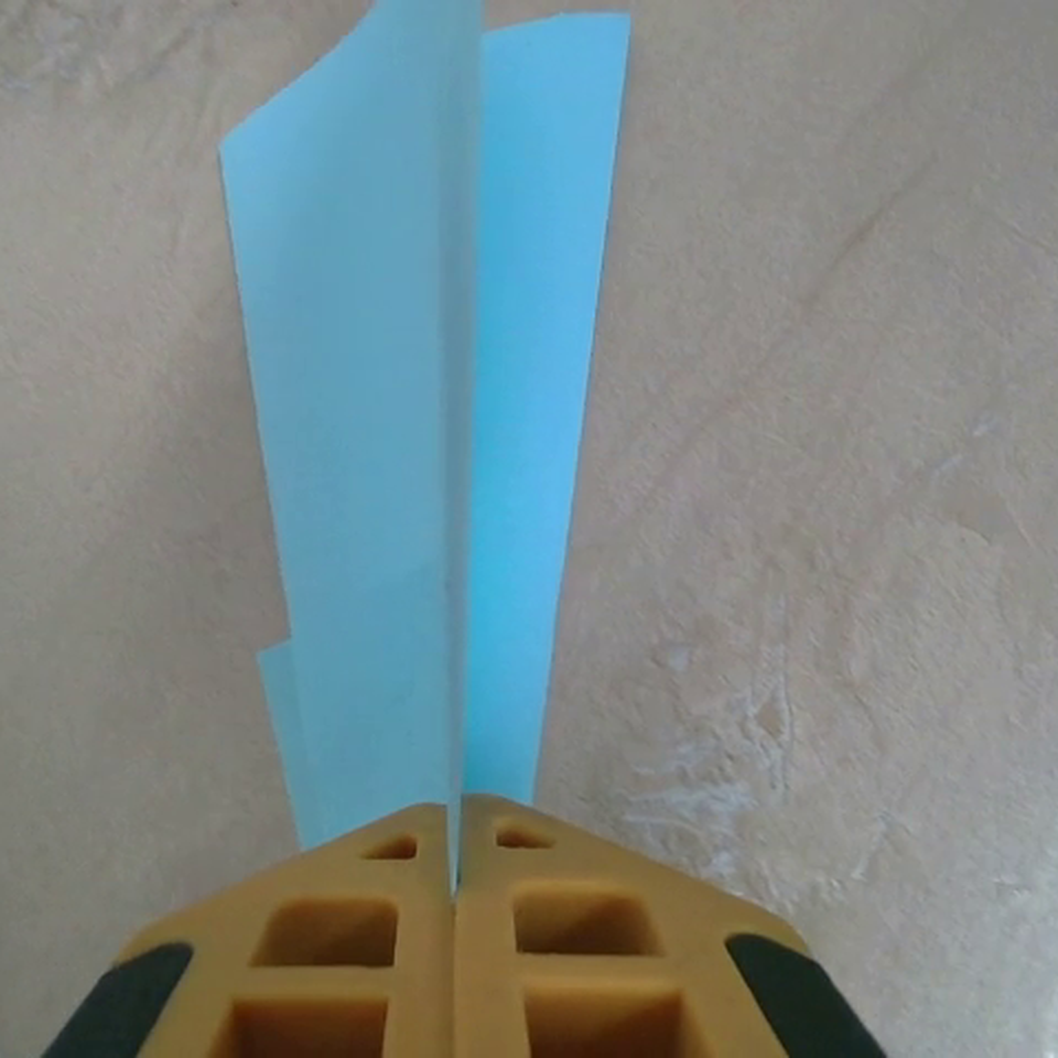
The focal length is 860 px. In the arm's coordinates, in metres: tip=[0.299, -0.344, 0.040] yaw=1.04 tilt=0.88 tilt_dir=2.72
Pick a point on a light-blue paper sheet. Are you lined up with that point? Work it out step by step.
Light-blue paper sheet: pixel (422, 362)
Where the gripper would land if lowered vertically: (472, 848)
Offset right in the image ≈ -0.007 m
Offset up in the image ≈ 0.075 m
Image right, in the arm's axes = (cos(yaw), sin(yaw)) = (cos(1.04), sin(1.04)) = (0.506, 0.862)
Image up, in the arm's axes = (-sin(yaw), cos(yaw)) = (-0.862, 0.506)
Move = offset right * image right + offset up * image up = -0.007 * (0.506, 0.862) + 0.075 * (-0.862, 0.506) = (-0.068, 0.032) m
Target = tip + move = (0.299, -0.344) + (-0.068, 0.032) = (0.231, -0.312) m
Length of the move = sqrt((-0.068)^2 + 0.032^2) = 0.075 m
Lined up (within 0.02 m)? 0.075 >= 0.02, so no
